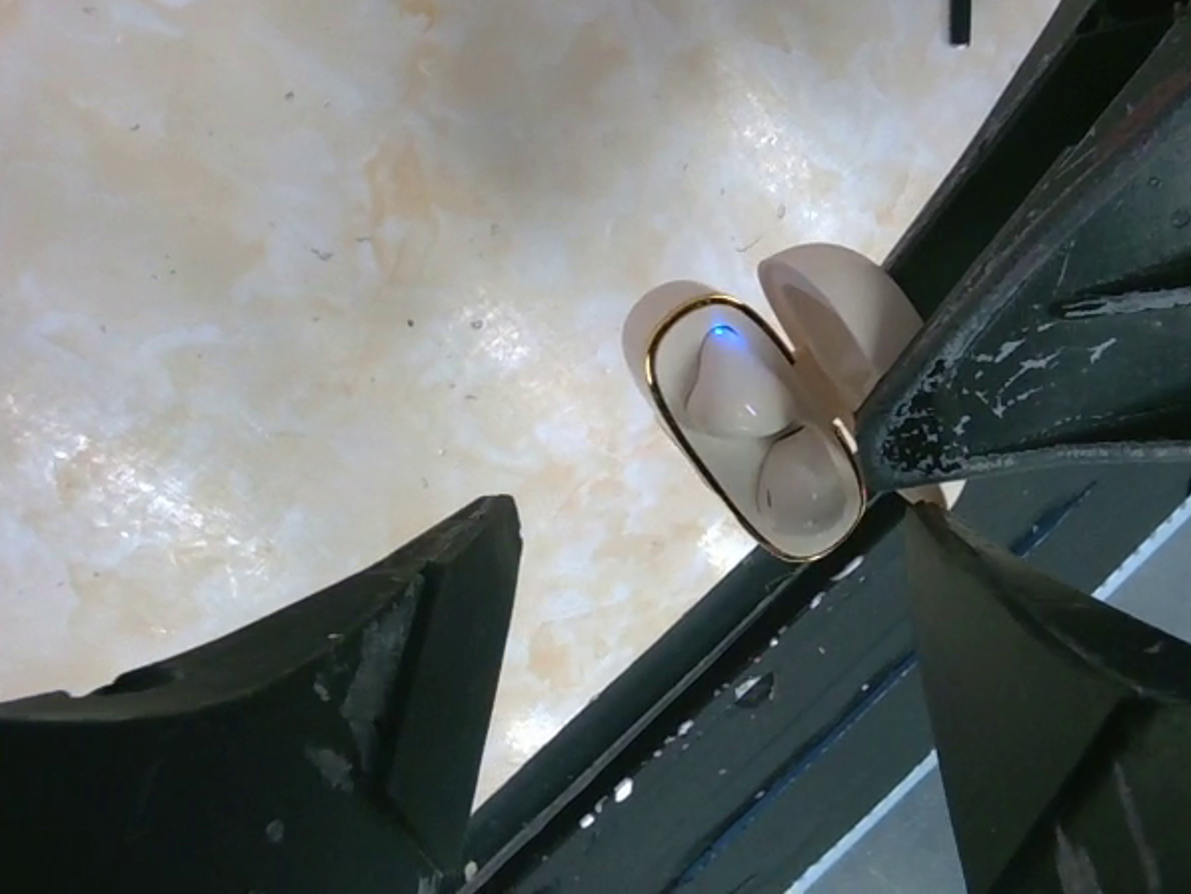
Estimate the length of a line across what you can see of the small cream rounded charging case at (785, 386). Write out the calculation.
Real size ≈ 4.2 cm
Opposite edges: (690, 459), (904, 296)
Apparent size = sqrt((904 - 690)^2 + (459 - 296)^2) = 269 px
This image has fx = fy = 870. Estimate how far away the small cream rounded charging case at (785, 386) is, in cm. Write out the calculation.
Distance from the camera = focal length * real size / apparent size = 870 * 4.2 / 269 = 13.6 cm
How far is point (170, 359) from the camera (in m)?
0.229
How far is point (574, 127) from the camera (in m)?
0.247
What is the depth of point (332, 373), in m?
0.246
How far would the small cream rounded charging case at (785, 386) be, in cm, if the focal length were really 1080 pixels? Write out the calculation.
Distance from the camera = focal length * real size / apparent size = 1080 * 4.2 / 269 = 16.9 cm
